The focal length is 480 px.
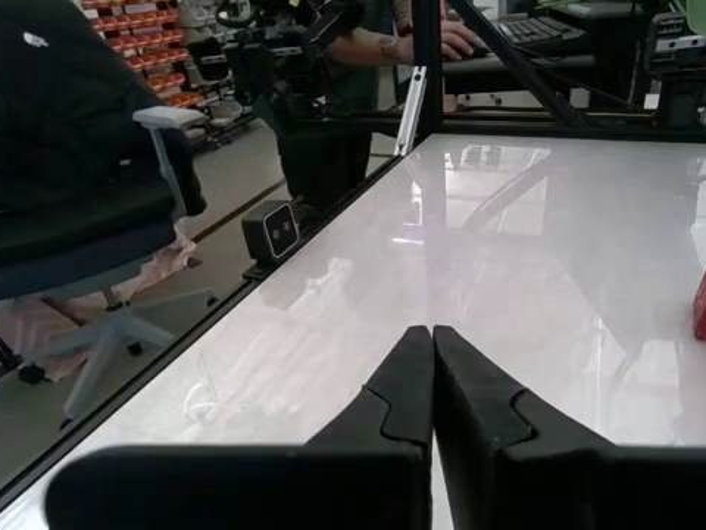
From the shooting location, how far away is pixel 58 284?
3.050 ft

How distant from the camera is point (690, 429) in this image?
25.3 centimetres

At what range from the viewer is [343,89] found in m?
0.89

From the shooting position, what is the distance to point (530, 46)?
942 millimetres

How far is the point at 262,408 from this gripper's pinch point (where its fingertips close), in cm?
23.2

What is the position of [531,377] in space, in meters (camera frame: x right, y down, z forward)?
(0.117, 0.074, 0.304)

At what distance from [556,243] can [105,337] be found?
118.1 centimetres

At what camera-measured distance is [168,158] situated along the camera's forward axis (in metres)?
0.99

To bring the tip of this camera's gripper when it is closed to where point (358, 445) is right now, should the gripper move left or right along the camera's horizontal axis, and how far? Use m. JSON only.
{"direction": "left", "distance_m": 0.017}

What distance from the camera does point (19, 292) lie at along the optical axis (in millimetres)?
908

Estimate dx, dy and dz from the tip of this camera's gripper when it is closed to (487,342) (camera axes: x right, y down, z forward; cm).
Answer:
(8.0, 3.7, 23.0)

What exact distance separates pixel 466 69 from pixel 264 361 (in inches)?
33.21

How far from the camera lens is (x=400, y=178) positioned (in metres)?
0.63

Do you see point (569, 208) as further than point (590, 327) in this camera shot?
Yes

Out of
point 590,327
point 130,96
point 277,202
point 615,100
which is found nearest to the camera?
point 590,327

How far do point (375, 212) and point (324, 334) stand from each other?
0.22 meters

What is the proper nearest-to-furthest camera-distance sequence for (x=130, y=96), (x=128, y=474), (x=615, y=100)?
(x=128, y=474), (x=615, y=100), (x=130, y=96)

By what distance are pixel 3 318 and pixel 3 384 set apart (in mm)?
211

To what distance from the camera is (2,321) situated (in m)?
1.28

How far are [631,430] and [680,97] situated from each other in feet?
1.82

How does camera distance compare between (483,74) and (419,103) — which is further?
(483,74)

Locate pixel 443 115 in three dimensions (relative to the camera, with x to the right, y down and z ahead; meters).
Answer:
(0.151, -0.248, 0.782)

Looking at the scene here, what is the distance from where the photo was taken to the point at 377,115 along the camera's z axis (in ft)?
2.82

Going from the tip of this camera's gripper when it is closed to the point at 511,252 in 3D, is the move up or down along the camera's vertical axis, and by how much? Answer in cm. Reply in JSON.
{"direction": "up", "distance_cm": 3.1}

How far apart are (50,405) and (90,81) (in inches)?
31.62

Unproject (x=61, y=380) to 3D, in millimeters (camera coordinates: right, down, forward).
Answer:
(-787, 313, 1329)

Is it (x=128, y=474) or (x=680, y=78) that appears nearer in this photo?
(x=128, y=474)
